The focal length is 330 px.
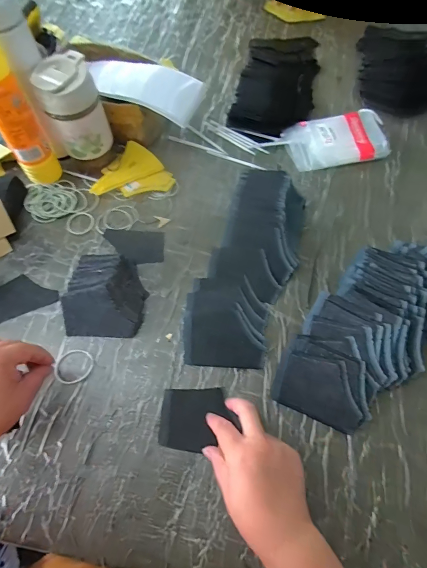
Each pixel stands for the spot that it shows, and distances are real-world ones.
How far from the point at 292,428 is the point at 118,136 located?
54.0 centimetres

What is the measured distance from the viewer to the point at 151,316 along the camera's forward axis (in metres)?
0.46

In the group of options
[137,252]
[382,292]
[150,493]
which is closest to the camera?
[150,493]

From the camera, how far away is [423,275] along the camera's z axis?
419 mm

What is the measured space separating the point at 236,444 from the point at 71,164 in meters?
0.53

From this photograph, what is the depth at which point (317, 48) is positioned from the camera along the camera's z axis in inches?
28.07

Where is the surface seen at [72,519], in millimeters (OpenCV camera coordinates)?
(-147, 246, 345)

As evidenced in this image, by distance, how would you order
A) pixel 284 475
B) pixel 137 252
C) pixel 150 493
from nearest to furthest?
pixel 284 475 → pixel 150 493 → pixel 137 252

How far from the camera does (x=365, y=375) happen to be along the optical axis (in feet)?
1.30

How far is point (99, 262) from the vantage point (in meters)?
0.46

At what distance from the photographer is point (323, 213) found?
1.749 feet

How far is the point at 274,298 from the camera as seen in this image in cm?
46.5

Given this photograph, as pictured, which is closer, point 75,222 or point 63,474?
point 63,474

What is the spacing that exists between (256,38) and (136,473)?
34.04 inches

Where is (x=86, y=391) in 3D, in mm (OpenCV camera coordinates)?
(-156, 132, 408)

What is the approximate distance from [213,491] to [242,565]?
68mm

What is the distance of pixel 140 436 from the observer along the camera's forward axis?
1.262ft

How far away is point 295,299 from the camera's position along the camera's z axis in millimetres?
466

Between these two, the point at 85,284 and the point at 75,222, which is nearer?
the point at 85,284

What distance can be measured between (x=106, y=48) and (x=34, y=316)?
1.563ft

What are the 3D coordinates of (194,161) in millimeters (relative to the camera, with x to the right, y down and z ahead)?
(-33, -217, 586)

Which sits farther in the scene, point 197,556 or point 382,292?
point 382,292
